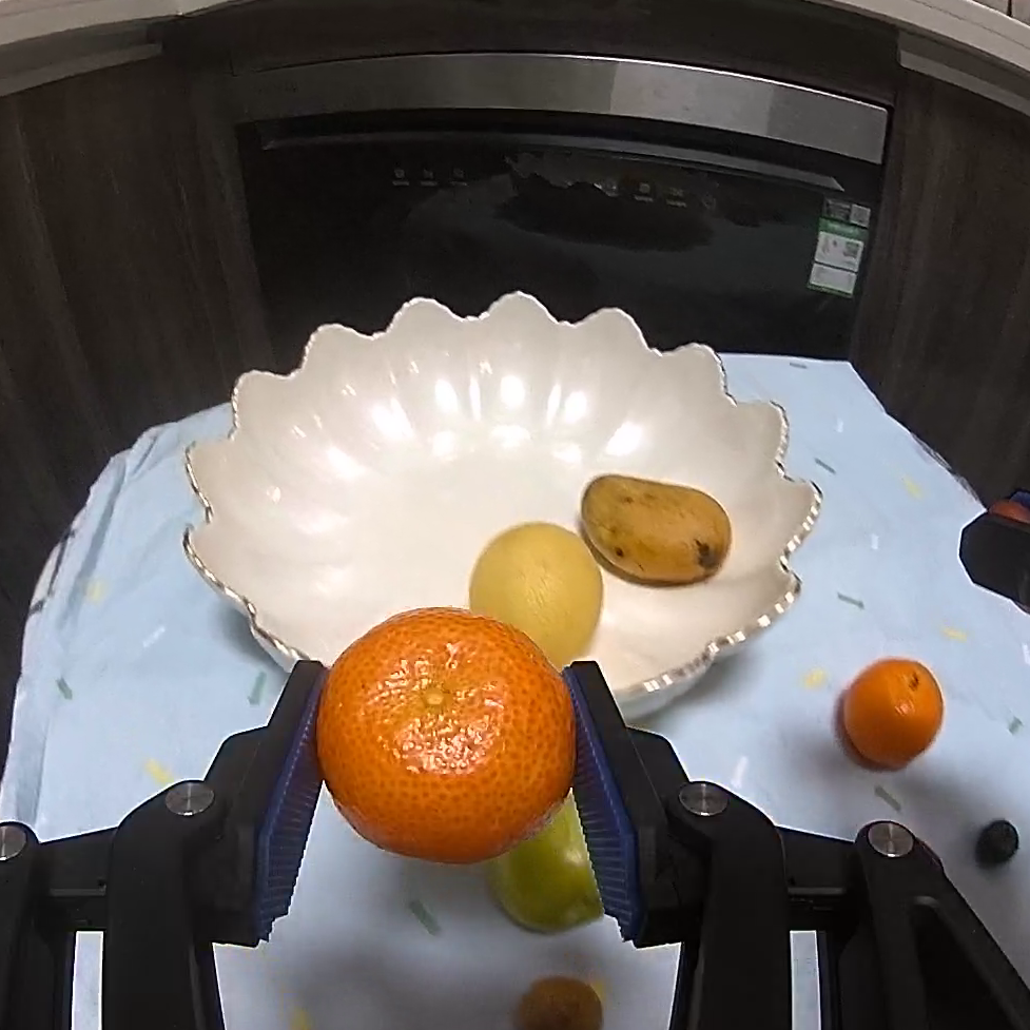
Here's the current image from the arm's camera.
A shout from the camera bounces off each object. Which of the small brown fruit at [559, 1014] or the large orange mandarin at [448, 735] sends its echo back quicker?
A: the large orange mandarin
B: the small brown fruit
A
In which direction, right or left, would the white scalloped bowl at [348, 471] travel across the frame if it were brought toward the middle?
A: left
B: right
B
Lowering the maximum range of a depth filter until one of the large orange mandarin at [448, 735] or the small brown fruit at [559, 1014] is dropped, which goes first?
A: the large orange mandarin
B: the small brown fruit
B
